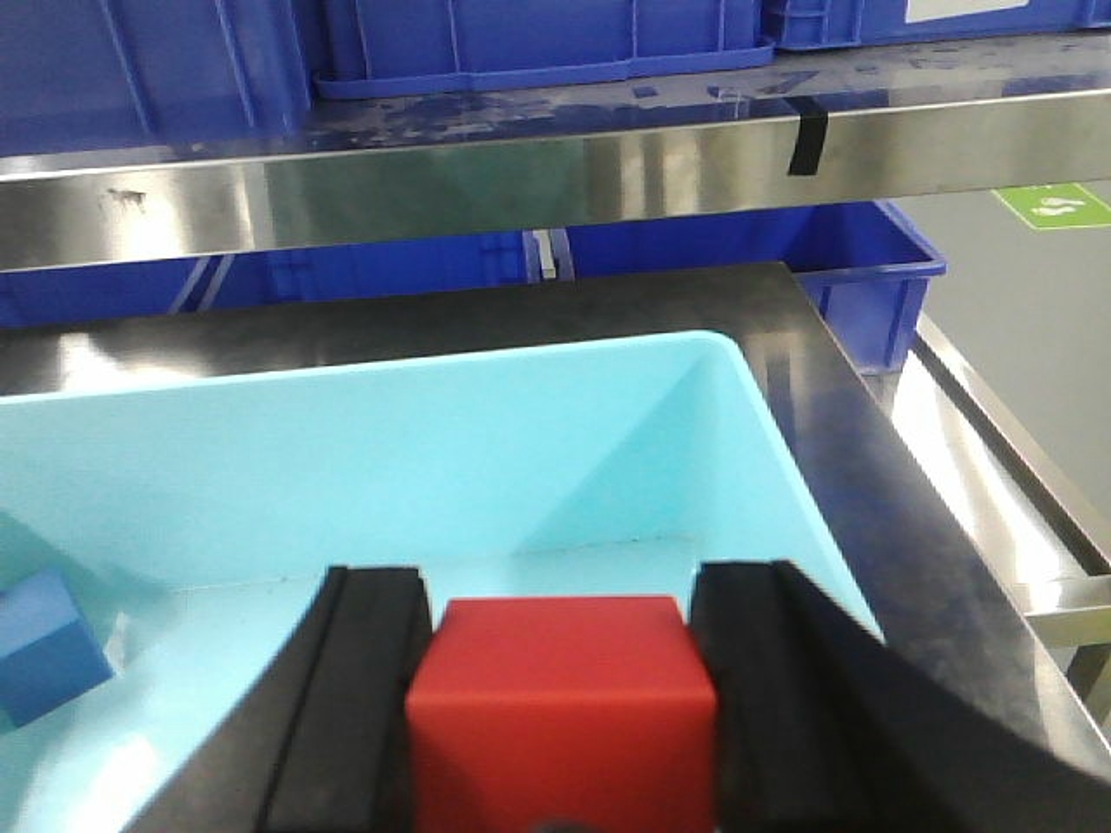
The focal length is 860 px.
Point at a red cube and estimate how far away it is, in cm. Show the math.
Location: (558, 710)
Endpoints: (408, 714), (714, 714)
Apparent size = 714 - 408 = 306 px
Real size ≈ 3.2 cm
Distance from the camera = focal length × real size / apparent size = 860 × 3.2 / 306 = 9.0 cm
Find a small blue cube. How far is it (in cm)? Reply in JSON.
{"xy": [52, 658], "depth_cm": 31.3}
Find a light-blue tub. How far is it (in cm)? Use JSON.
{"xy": [599, 467], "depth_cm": 35.9}
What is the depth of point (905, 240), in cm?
115.9
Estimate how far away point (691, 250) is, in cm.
131.8
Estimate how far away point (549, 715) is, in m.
0.091
